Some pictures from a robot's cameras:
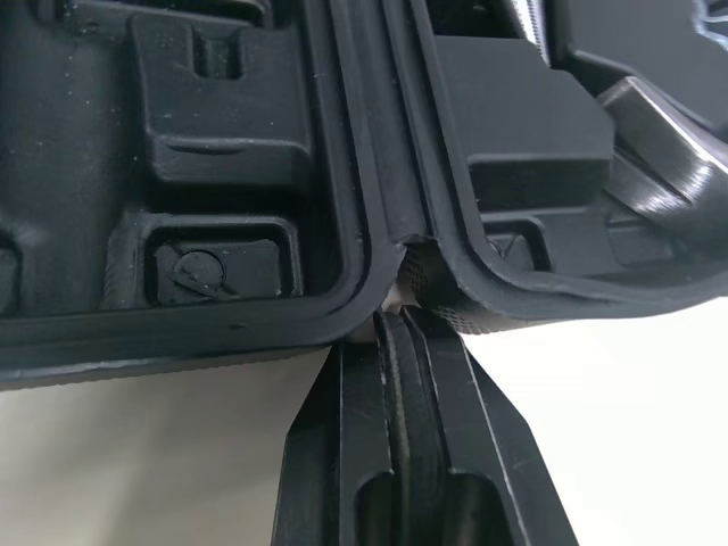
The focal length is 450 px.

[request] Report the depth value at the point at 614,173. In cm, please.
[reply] 10.8
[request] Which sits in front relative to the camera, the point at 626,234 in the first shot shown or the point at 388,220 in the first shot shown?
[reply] point at 388,220 in the first shot shown
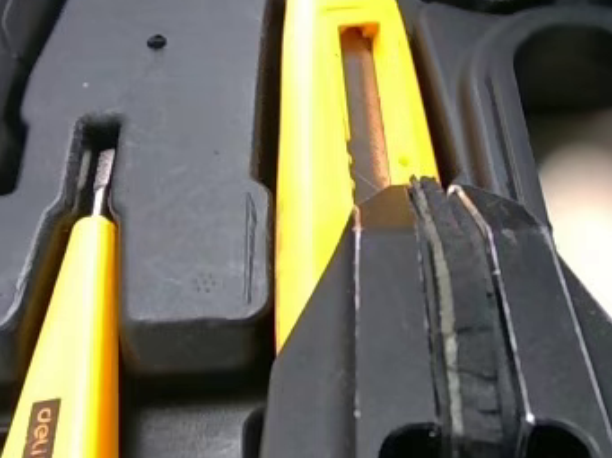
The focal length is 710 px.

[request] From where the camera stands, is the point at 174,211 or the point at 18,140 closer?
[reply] point at 174,211
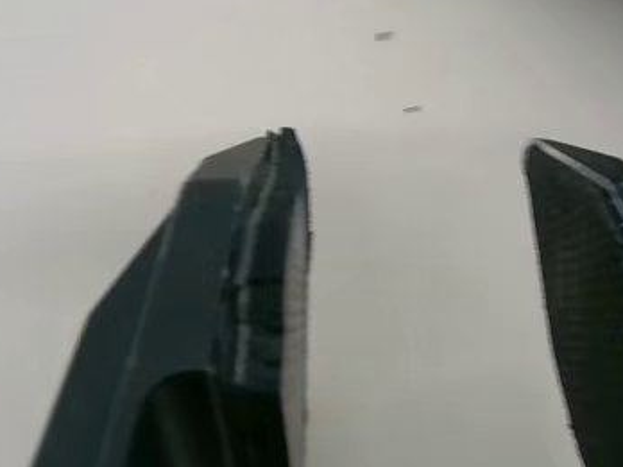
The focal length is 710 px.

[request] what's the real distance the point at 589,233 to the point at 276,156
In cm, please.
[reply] 3.5
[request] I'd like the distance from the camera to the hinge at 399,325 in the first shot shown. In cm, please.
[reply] 7.9
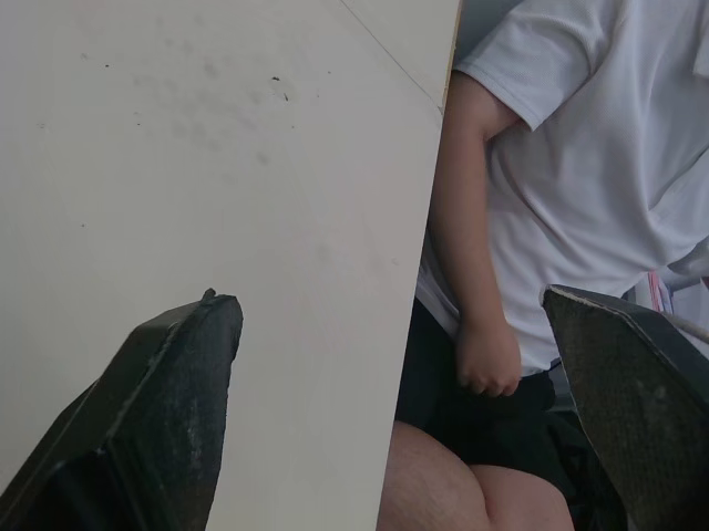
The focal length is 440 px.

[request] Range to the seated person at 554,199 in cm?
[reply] 56.2
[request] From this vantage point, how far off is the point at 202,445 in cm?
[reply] 7.6
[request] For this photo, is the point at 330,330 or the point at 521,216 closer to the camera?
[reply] point at 330,330
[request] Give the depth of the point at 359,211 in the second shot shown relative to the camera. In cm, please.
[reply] 8.4
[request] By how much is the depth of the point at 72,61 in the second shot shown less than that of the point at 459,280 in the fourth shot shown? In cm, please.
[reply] 41.4
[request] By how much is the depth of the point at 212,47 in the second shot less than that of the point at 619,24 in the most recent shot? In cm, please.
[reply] 35.2
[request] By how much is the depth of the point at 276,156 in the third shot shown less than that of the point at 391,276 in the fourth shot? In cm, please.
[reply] 19.1
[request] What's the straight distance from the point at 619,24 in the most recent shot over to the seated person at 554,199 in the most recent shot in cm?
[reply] 20.6
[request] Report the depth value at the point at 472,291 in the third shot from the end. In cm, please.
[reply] 6.5
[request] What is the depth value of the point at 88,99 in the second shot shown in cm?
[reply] 13.1
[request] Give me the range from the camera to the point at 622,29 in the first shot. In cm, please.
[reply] 11.3
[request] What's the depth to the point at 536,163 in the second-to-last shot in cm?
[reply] 8.8
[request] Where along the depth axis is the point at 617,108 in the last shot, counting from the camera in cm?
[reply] 49.8
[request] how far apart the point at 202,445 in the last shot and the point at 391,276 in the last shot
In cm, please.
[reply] 20.3
